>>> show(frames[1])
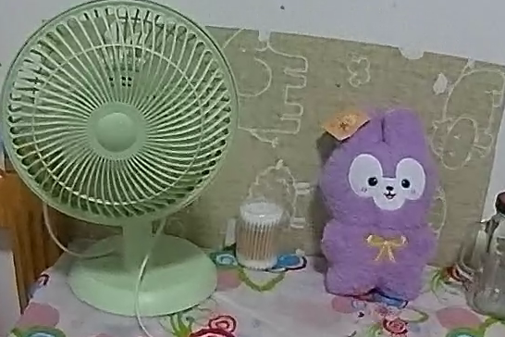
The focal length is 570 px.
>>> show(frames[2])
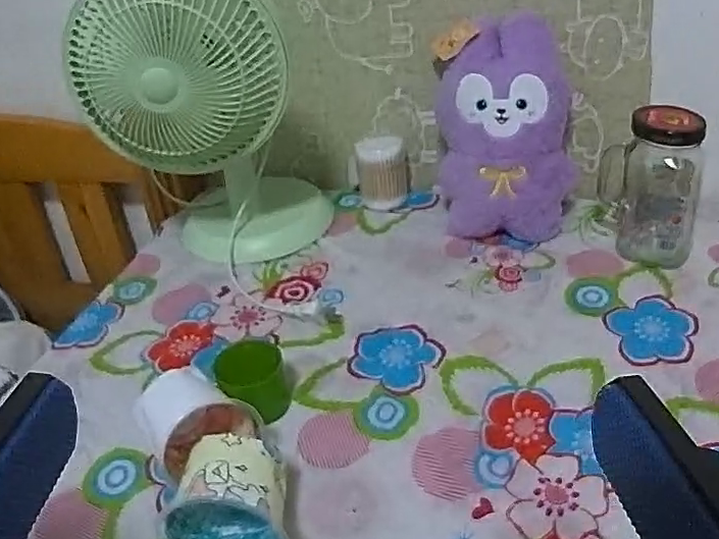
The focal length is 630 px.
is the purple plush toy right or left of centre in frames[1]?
right
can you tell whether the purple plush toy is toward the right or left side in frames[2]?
right
